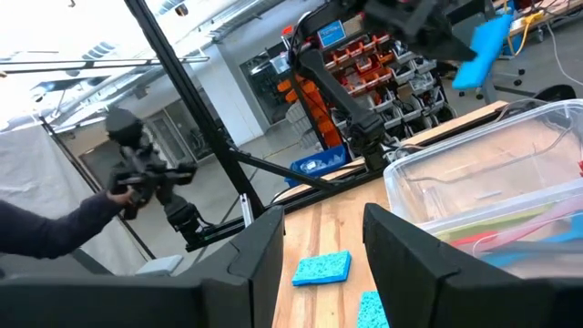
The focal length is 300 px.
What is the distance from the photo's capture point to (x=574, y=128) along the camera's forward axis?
37.9 centimetres

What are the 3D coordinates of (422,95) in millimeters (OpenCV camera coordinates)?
(955, -515, 2156)

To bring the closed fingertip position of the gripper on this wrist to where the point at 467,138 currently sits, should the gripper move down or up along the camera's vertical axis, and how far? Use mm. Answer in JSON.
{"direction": "up", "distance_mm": 55}

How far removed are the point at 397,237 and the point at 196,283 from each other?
0.190 ft

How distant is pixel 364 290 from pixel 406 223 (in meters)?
0.412

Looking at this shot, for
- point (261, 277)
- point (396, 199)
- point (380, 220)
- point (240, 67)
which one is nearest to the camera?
point (261, 277)

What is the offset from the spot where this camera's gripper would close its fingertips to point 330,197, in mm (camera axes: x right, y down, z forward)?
(93, 70, 702)

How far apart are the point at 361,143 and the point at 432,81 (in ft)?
5.383

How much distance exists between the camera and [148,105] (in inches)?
199.56

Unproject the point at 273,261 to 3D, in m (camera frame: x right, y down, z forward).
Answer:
(-0.005, 0.027, 0.081)

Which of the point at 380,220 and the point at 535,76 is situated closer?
the point at 380,220

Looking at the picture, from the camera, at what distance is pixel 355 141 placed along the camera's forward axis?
2.516 feet

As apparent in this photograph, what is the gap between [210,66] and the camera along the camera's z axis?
5292 millimetres

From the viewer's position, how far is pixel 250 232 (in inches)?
3.15

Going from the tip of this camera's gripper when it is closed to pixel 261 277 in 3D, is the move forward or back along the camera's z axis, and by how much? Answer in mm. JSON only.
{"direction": "back", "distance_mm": 42}

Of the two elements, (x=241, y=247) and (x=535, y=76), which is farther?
(x=535, y=76)

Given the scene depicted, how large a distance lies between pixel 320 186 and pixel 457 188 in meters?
0.410

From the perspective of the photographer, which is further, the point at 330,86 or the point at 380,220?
the point at 330,86

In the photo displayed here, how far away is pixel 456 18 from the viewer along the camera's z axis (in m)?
1.949

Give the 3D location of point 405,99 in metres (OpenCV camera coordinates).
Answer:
(0.854, -0.493, 2.212)

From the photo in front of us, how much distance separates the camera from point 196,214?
3.035 feet

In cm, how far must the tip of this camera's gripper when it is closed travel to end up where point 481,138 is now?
39.7

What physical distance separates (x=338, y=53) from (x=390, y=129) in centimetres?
69.8

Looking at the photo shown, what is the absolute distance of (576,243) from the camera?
1.024 ft

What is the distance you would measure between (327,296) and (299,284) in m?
0.071

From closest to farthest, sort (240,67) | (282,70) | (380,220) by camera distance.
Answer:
(380,220), (282,70), (240,67)

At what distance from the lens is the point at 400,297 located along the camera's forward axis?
0.251 ft
